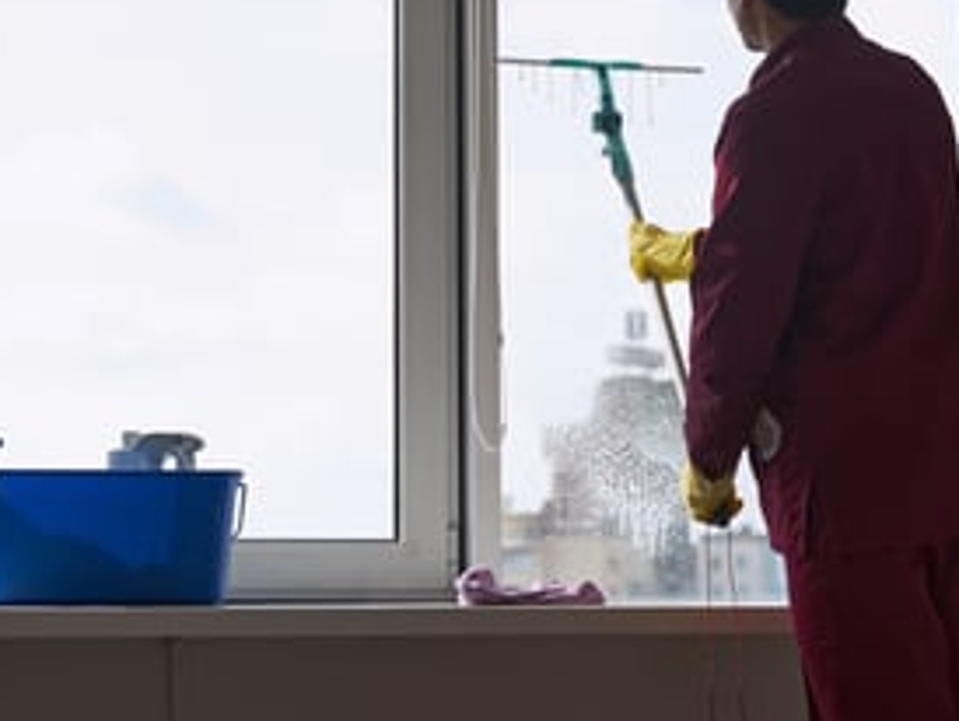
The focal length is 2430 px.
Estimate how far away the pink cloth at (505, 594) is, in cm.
336.1
